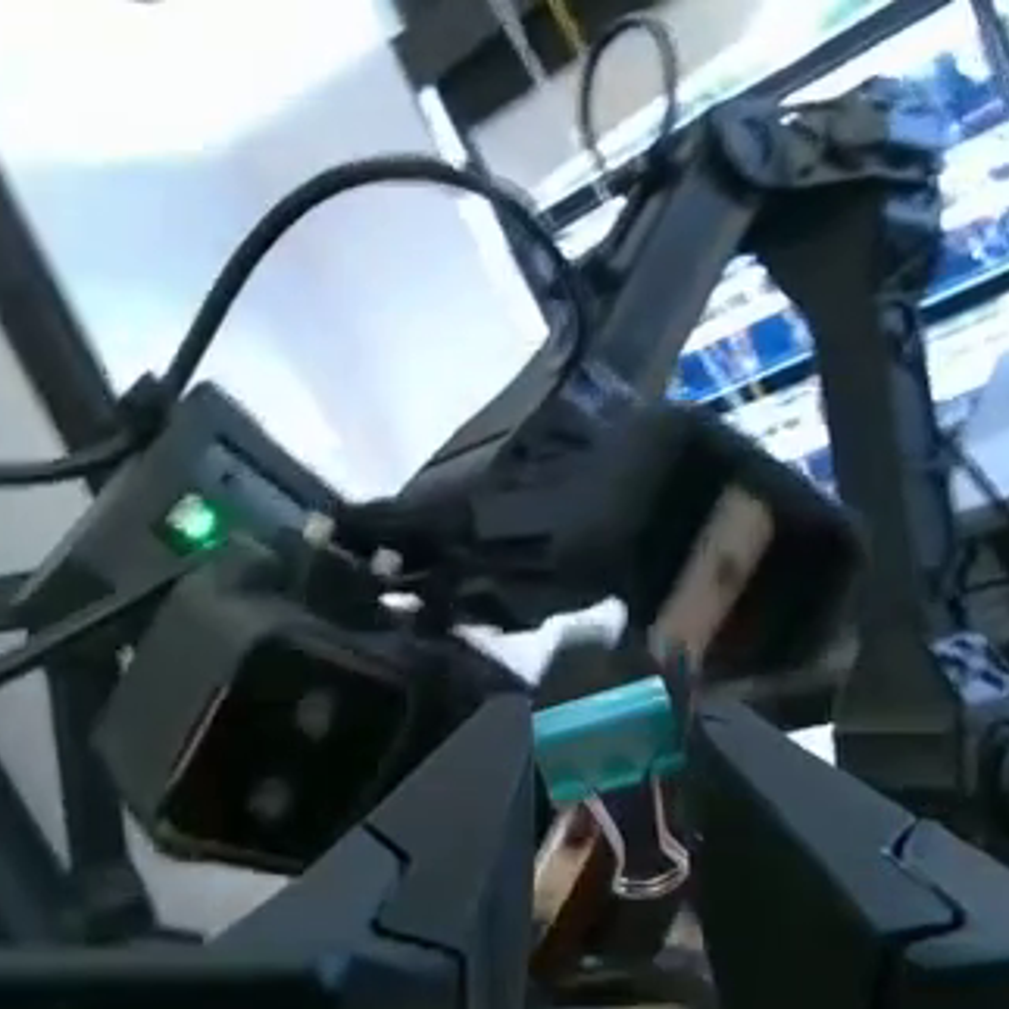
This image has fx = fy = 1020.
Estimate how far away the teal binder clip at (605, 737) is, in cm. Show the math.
Real span ~ 1.0 cm
Opposite edges: (593, 697), (620, 787)
Span in pixels = sqrt((620 - 593)**2 + (787 - 697)**2) = 94 px
Depth = focal length * real span / span in pixels = 1020 * 1.0 / 94 = 10.9 cm
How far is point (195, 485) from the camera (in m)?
0.227
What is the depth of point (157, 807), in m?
0.162
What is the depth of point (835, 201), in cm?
40.2
